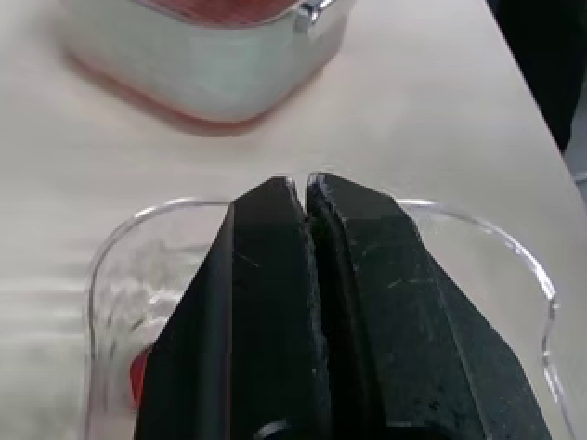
If I'm looking through this camera, how far away is the point at <500, 116>?
Estimated at 446 mm.
How much distance separates the camera from the point at <450, 322>?
I'd say 69 mm.
What depth would a depth sensor at the camera report for the point at <574, 279>?
Estimated at 361 mm.
Estimate how far from the lens the point at <10, 164> is.
Approximately 357 mm.
